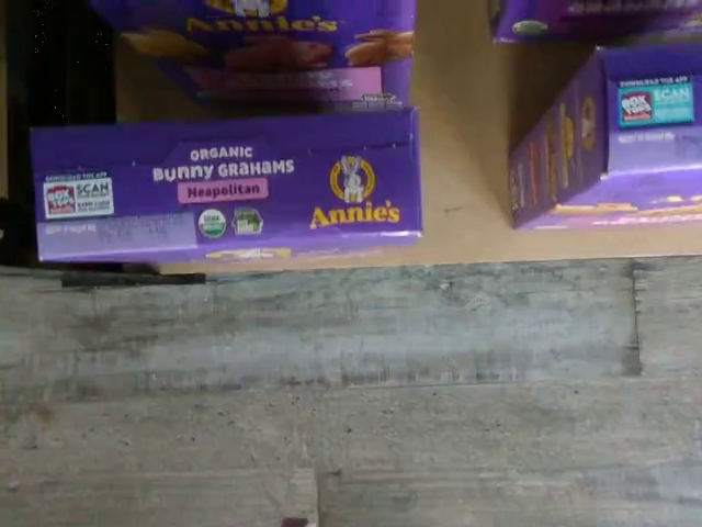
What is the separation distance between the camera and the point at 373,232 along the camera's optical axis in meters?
0.23

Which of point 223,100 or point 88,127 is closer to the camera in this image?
point 88,127

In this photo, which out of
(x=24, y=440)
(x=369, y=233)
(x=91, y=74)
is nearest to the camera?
(x=369, y=233)

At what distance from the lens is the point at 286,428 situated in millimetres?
500

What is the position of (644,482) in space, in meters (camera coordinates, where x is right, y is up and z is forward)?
(0.204, -0.148, 0.478)

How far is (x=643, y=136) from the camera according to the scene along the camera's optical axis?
0.22 meters

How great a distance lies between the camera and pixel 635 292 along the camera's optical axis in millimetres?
485

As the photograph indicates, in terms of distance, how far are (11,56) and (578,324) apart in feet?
1.34

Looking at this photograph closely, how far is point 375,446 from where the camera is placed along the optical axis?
494 millimetres

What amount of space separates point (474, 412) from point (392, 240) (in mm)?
270

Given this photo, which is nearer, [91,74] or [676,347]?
[91,74]

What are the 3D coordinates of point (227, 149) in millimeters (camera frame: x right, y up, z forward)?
(-46, 44, 230)

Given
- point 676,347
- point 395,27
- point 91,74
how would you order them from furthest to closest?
point 676,347 → point 91,74 → point 395,27

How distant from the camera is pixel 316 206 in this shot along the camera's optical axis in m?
0.23

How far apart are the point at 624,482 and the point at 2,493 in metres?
0.47

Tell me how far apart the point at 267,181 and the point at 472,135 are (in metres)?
0.23

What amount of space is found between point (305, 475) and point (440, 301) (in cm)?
16.5

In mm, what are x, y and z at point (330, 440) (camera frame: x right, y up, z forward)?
(-22, -124, 497)

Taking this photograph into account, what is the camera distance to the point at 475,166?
427 mm

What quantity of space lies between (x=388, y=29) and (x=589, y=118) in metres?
0.10

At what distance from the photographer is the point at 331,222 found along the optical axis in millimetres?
229

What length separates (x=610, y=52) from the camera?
225 millimetres

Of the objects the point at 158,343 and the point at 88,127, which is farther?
the point at 158,343
